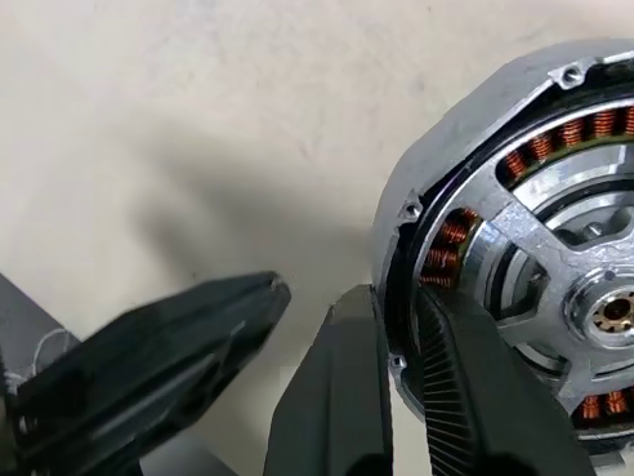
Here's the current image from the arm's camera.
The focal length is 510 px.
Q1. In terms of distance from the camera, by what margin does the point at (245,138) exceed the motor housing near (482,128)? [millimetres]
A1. 106 mm

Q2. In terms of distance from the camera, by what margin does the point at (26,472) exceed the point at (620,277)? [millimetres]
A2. 37 mm

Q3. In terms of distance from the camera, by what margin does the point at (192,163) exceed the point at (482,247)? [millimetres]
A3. 104 mm

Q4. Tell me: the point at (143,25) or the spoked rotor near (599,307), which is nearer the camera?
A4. the spoked rotor near (599,307)

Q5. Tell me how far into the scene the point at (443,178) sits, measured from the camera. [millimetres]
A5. 85 mm

